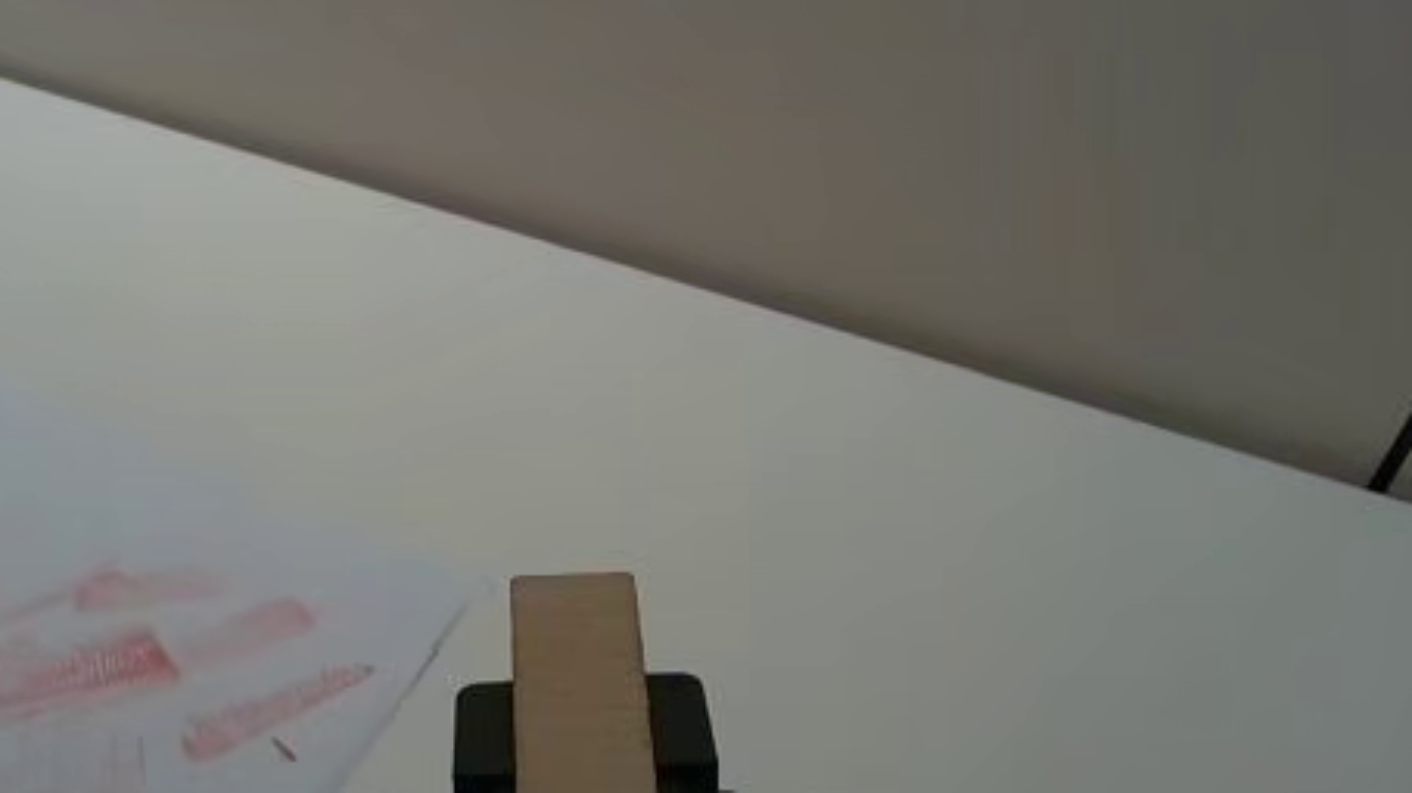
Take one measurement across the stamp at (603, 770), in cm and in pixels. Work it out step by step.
True size ≈ 1.7 cm
Edges: (515, 776), (655, 767)
Size in the image = √((655 - 515)² + (776 - 767)²) = 140 px
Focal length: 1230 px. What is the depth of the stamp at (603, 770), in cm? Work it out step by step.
Distance from the camera = focal length · true size / size in the image = 1230 · 1.7 / 140 = 14.9 cm
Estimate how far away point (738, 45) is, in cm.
37.3
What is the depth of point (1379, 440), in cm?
35.3
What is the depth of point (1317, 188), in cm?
33.0
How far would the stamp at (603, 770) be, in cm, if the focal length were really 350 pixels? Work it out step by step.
Distance from the camera = focal length · true size / size in the image = 350 · 1.7 / 140 = 4.2 cm
